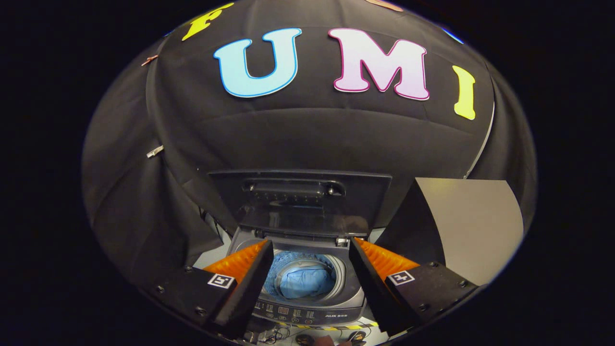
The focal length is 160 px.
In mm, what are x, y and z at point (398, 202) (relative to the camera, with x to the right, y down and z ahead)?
(454, 165, 710)

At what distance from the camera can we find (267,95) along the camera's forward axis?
478mm

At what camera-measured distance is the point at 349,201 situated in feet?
0.969

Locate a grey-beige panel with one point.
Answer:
(473,226)

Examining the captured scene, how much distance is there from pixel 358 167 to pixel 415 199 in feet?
1.328

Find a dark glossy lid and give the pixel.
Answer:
(300,202)

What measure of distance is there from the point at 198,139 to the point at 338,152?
0.690 metres

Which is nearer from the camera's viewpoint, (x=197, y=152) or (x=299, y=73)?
(x=299, y=73)

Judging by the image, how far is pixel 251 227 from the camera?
1.231 ft

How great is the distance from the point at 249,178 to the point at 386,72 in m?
0.570

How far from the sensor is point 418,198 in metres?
0.221

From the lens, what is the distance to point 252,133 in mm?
581

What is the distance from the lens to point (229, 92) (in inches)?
18.19

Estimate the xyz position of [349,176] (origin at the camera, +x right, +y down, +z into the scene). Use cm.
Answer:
(6.4, 0.3, 26.2)

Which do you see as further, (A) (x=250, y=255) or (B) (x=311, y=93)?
(B) (x=311, y=93)

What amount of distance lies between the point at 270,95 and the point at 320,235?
0.544 metres

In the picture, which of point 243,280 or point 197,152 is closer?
point 243,280

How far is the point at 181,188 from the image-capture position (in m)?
0.725

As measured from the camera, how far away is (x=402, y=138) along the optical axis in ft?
1.724
